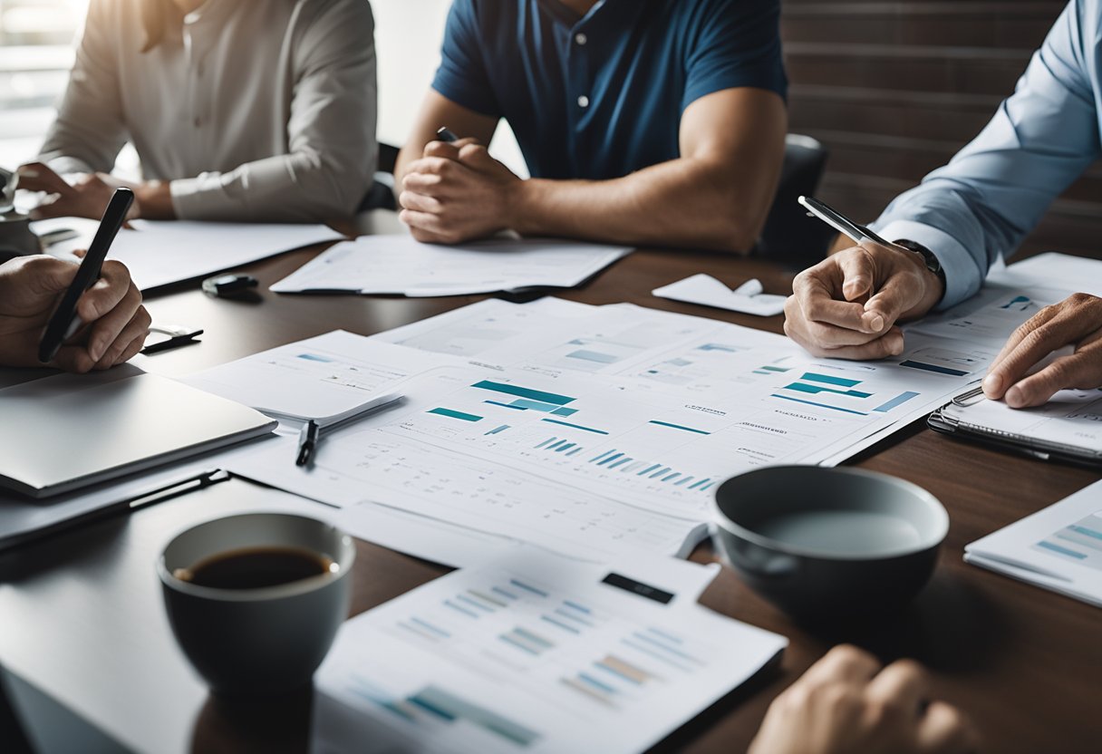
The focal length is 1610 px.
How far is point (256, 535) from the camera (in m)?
0.758
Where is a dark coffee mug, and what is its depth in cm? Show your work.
Position in the image: (827, 539)
Edge pixels: (715, 524), (935, 550)
Apparent size = √((935 - 715)² + (550 - 524)²) = 222 px
True size ≈ 10.8 cm
Distance from the camera = focal length × true size / apparent size = 1610 × 10.8 / 222 = 78.3 cm
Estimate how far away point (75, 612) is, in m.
0.802
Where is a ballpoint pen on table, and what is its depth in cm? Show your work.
Position in the image: (317, 427)
Edge pixels: (294, 458), (397, 392)
Apparent size = √((397 - 294)² + (458 - 392)²) = 122 px
True size ≈ 7.2 cm
Distance from the camera = focal length × true size / apparent size = 1610 × 7.2 / 122 = 95.0 cm
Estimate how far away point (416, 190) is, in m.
1.457
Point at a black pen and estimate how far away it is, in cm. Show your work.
Position in the image: (85, 276)
Edge pixels: (43, 362), (127, 188)
Apparent size = √((127 - 43)² + (362 - 188)²) = 193 px
True size ≈ 12.6 cm
Distance from the camera = focal length × true size / apparent size = 1610 × 12.6 / 193 = 105.1 cm
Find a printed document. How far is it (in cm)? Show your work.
Position in the image: (449, 265)
Edge pixels: (271, 288), (628, 251)
Apparent size = √((628 - 271)² + (288 - 251)²) = 359 px
True size ≈ 30.3 cm
Distance from the camera = focal length × true size / apparent size = 1610 × 30.3 / 359 = 135.9 cm
